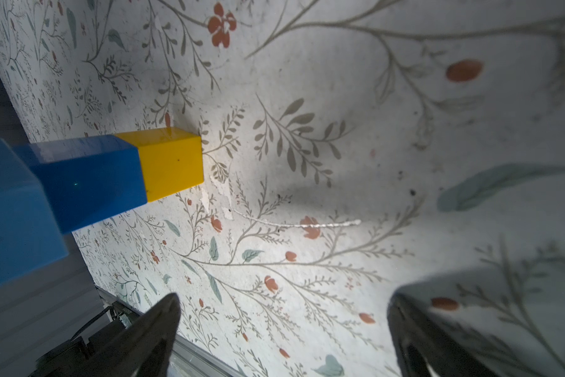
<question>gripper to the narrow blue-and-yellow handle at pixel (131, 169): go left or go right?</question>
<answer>left</answer>
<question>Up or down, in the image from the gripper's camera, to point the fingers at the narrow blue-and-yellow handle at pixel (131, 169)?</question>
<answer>up</answer>
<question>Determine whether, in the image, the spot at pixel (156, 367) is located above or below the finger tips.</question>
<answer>below</answer>
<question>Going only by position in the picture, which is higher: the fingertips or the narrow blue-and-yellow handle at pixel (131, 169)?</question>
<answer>the narrow blue-and-yellow handle at pixel (131, 169)</answer>
